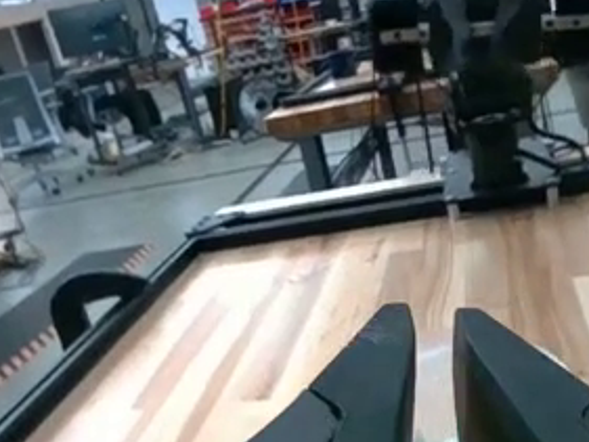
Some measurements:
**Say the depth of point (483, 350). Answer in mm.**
approx. 86 millimetres

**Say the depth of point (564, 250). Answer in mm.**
approx. 586 millimetres

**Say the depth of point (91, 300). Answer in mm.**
approx. 711 millimetres

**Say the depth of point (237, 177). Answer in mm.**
approx. 4253 millimetres

